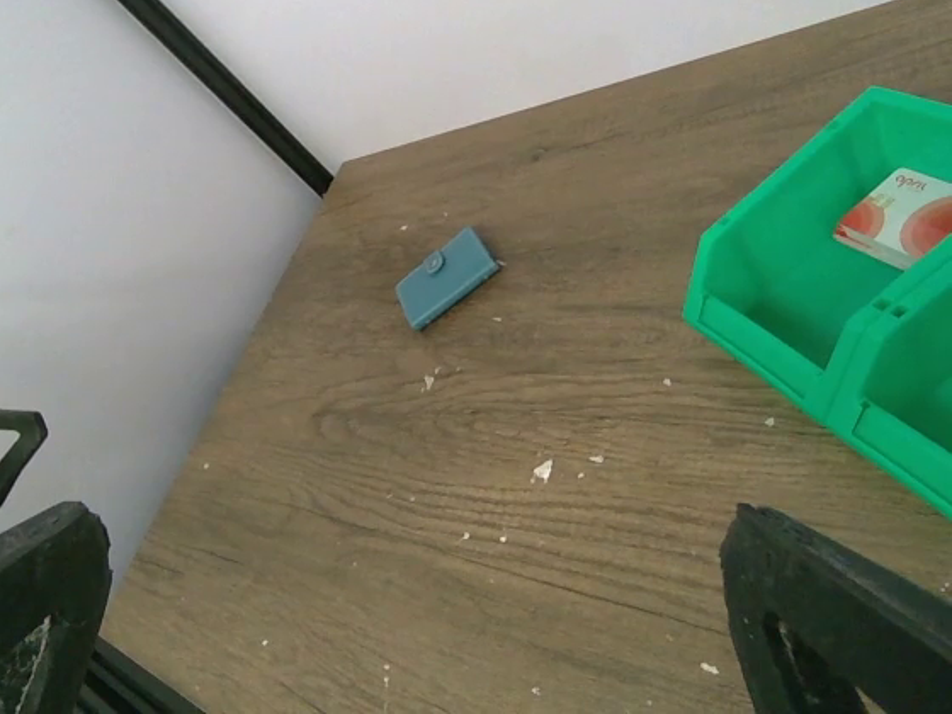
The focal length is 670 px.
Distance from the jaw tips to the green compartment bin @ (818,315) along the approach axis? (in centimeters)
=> 32.0 centimeters
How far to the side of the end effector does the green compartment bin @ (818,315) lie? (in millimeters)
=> 266 millimeters to the right
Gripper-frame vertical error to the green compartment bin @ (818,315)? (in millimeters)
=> 117 millimeters down
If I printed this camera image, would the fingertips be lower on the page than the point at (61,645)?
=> no
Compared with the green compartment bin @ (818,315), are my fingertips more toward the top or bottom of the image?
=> bottom
